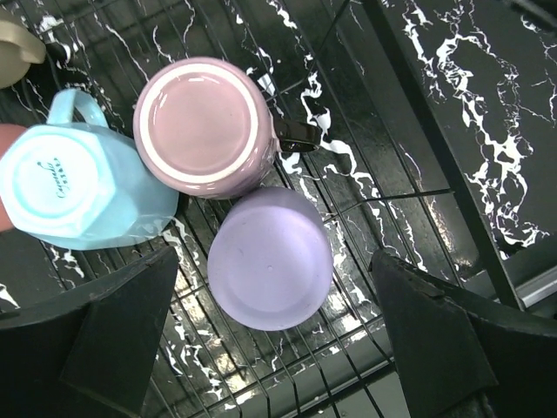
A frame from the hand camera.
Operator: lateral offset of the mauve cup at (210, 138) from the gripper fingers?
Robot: 4.0 cm to the left
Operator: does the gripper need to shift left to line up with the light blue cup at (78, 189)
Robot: yes
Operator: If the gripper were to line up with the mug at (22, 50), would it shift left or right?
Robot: left
